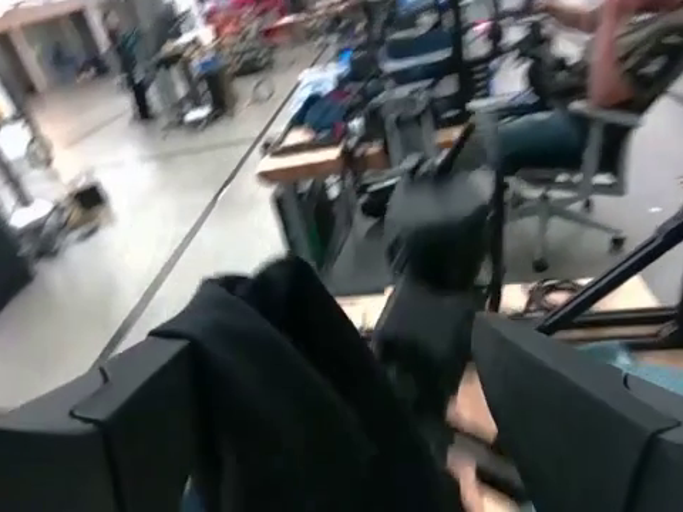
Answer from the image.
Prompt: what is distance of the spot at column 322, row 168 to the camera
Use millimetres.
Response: 1744 millimetres

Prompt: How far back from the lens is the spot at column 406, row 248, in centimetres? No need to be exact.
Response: 30 centimetres

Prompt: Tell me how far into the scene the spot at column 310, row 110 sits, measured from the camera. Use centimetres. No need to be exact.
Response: 202 centimetres

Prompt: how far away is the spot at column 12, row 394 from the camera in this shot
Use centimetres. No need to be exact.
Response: 220 centimetres

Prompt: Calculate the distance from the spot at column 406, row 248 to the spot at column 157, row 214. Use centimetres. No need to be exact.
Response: 390 centimetres

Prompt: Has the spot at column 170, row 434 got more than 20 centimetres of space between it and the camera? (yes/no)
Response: no

